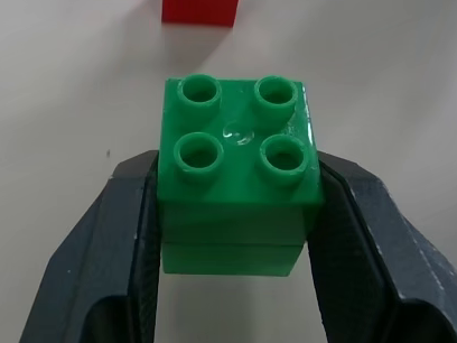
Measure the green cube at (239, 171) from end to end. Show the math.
Actual span ≈ 3.3 cm
Endpoints: (239, 81), (239, 244)
Span in the image = 244 - 81 = 163 px
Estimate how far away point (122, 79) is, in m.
0.166
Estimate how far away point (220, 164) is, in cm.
7.7
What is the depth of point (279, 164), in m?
0.082
